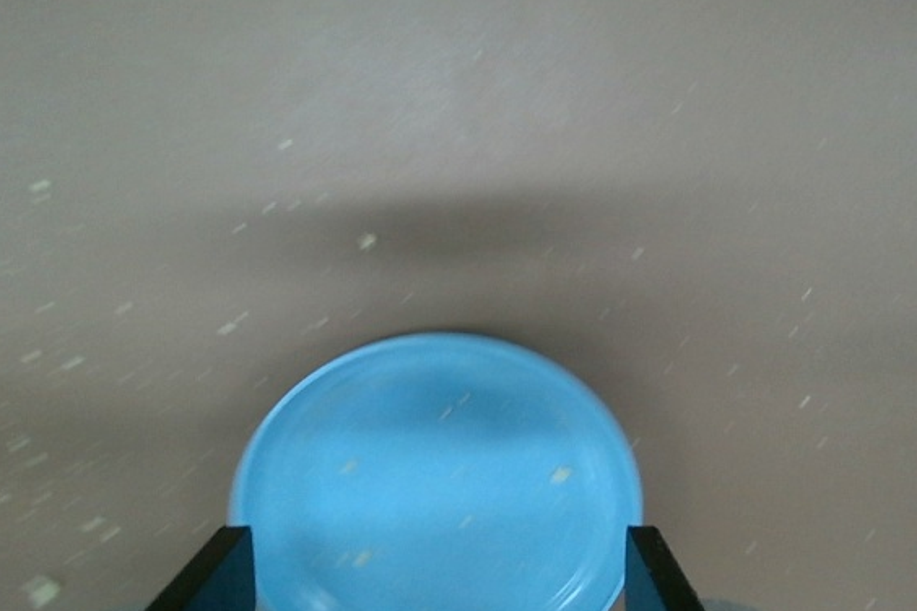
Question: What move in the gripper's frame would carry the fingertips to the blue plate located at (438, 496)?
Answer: Left 0.5 inches, down 2.1 inches, forward 6.2 inches.

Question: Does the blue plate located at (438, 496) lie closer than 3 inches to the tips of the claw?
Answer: No.

